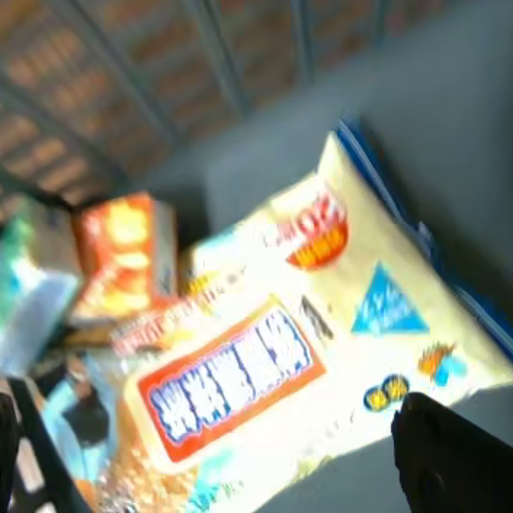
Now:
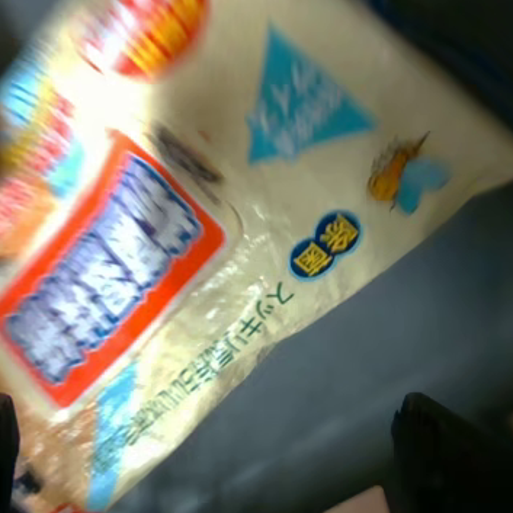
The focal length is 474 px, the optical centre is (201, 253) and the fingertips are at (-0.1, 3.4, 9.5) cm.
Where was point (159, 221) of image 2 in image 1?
[282, 351]
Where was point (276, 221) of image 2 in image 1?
[360, 370]
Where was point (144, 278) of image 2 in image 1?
[260, 387]
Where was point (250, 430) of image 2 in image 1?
out of view
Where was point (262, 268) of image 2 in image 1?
[344, 397]
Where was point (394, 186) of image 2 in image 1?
[433, 368]
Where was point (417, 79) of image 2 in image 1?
[455, 312]
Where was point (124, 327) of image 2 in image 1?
[235, 416]
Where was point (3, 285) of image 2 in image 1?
[156, 366]
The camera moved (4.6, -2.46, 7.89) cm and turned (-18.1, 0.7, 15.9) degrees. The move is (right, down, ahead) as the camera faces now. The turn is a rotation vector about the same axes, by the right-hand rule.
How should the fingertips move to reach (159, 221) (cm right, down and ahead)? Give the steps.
Match in image 1: (282, 351)
Lens distortion: small
With the camera's turn undone = (282, 351) rotated by (18.1, -0.7, -15.9) degrees = (278, 177)
Parallax in x = 278 − 159 = 119 px
Pixels from centre = 278 − 201 = 77 px
Depth = (focal length × move right − pixels from centre × move ahead) / parallax = (474 × 4.6 − 77 × 7.89) / 119 = (2180.4 − 607.53) / 119 = 1572.87 / 119 = 13.2 cm
Right of the camera = (x − centre x) × depth / focal length = (159 − 201) × 13.2 / 474 = -1.2 cm
Down from the camera = (y − centre y) × depth / focal length = (221 − 253) × 13.2 / 474 = -0.9 cm
Offset = (right, down, depth) − fingertips = (-1.2, -0.9, 13.2) − (-0.1, 3.4, 9.5) = (-1.1, -4.3, 3.7) cm
Would closing now pinch that exact spot? no
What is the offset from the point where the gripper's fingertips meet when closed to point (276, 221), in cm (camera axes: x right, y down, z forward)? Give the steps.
Match in image 1: (360, 370)
Lens distortion: small
With the camera's turn undone = (360, 370) rotated by (18.1, -0.7, -15.9) degrees = (357, 173)
Parallax in x = 357 − 276 = 81 px
Pixels from centre = 357 − 201 = 156 px
Depth = (focal length × move right − pixels from centre × move ahead) / parallax = (474 × 4.6 − 156 × 7.89) / 81 = (2180.4 − 1230.84) / 81 = 949.56 / 81 = 11.7 cm
Right of the camera = (x − centre x) × depth / focal length = (276 − 201) × 11.7 / 474 = 1.9 cm
Down from the camera = (y − centre y) × depth / focal length = (221 − 253) × 11.7 / 474 = -0.8 cm
Offset = (right, down, depth) − fingertips = (1.9, -0.8, 11.7) − (-0.1, 3.4, 9.5) = (2.0, -4.2, 2.2) cm
Would closing now pinch that exact spot? no
